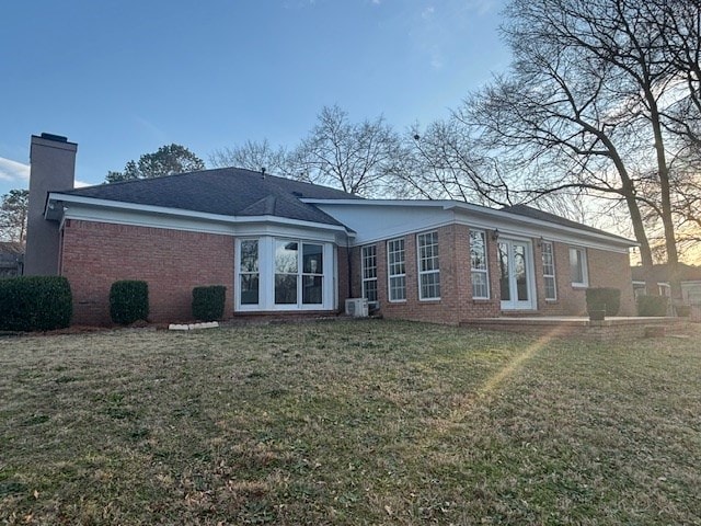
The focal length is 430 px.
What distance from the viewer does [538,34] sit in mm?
16891

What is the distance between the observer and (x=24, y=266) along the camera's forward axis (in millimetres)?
12695

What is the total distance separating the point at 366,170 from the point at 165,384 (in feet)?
89.7

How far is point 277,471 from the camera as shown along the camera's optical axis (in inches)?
111

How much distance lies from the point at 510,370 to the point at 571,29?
1581cm

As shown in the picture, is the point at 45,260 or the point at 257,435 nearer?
the point at 257,435

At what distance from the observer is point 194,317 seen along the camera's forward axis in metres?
10.7

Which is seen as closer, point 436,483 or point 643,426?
point 436,483

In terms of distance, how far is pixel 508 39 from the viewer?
17844 millimetres

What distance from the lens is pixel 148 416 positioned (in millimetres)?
3629

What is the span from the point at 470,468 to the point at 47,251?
1375 cm

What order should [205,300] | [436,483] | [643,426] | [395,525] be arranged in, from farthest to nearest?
[205,300] > [643,426] > [436,483] > [395,525]

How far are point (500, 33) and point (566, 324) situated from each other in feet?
45.5

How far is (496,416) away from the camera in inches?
158

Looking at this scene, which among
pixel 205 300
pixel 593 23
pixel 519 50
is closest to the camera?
pixel 205 300

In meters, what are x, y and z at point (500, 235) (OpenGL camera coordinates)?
(4.22, 0.79, -12.18)

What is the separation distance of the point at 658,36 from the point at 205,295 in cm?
1593

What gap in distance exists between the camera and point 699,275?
1361 inches

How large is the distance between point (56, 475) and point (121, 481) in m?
0.42

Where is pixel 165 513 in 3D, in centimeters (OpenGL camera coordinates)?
(-100, -135, -233)

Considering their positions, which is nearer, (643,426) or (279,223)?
(643,426)

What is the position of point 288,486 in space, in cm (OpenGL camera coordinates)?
(-38, -137, -265)

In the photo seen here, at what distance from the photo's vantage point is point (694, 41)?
13633 mm
